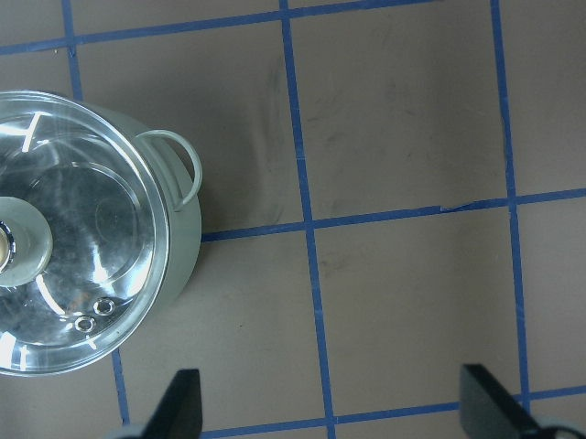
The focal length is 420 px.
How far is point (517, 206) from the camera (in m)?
0.49
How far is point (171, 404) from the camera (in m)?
0.12
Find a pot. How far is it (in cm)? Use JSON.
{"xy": [101, 217], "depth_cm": 40.0}
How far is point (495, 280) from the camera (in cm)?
49.8
